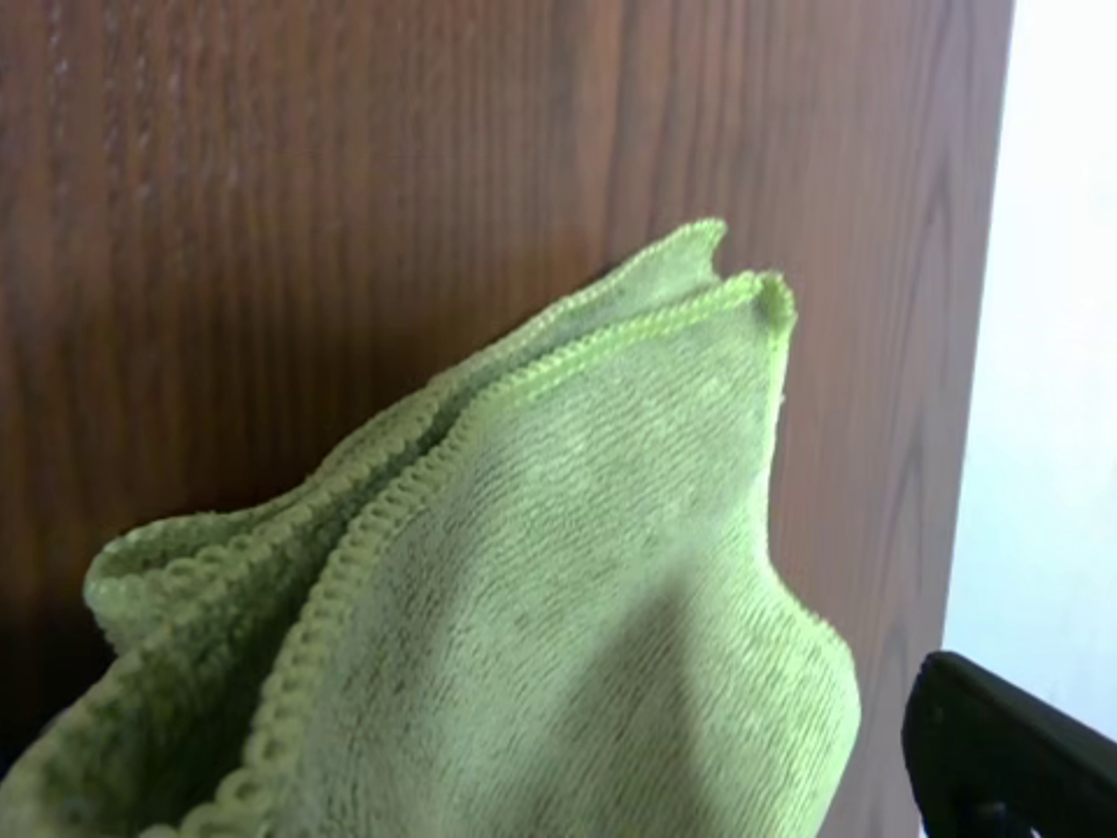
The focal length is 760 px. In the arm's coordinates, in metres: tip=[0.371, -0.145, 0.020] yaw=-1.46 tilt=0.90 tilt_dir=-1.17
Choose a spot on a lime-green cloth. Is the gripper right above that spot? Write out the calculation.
Lime-green cloth: pixel (487, 643)
Where the gripper would land: (370, 602)
Gap right in the image ≈ 0.013 m
Gap up in the image ≈ -0.009 m
Image right, in the arm's axes = (cos(yaw), sin(yaw)) = (cos(-1.46), sin(-1.46)) = (0.111, -0.994)
Image up, in the arm's axes = (-sin(yaw), cos(yaw)) = (0.994, 0.111)
Move = gap right × image right + gap up × image up = 0.013 × (0.111, -0.994) + (-0.009) × (0.994, 0.111) = (-0.008, -0.014) m
New position = tip + move = (0.371, -0.145) + (-0.008, -0.014) = (0.363, -0.159) m
Distance to move = √((-0.008)² + (-0.014)²) = 0.016 m
Lined up (within 0.02 m)? 0.016 < 0.02, so yes
